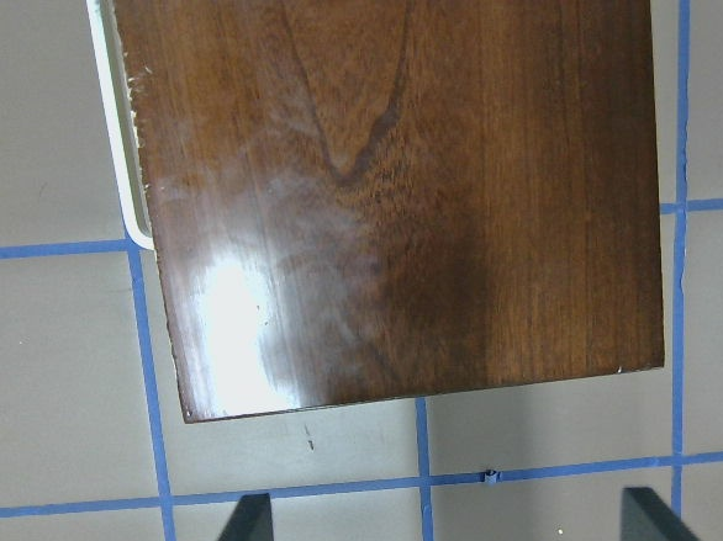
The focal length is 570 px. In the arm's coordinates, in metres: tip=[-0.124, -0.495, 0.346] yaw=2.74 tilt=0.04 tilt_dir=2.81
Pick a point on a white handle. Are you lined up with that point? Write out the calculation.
White handle: at (125, 159)
Spot straight below the gripper: (413, 378)
Error right in the picture ≈ -0.163 m
Error up in the picture ≈ 0.122 m
Picture right, in the arm's axes = (cos(yaw), sin(yaw)) = (cos(2.74), sin(2.74)) = (-0.920, 0.391)
Picture up, in the arm's axes = (-sin(yaw), cos(yaw)) = (-0.391, -0.920)
Move = error right · picture right + error up · picture up = -0.163 · (-0.920, 0.391) + 0.122 · (-0.391, -0.920) = (0.102, -0.176) m
New position = tip + move = (-0.124, -0.495) + (0.102, -0.176) = (-0.022, -0.671) m
Distance to move = √(0.102² + (-0.176)²) = 0.203 m
Lined up (within 0.02 m)? 0.203 ≥ 0.02, so no
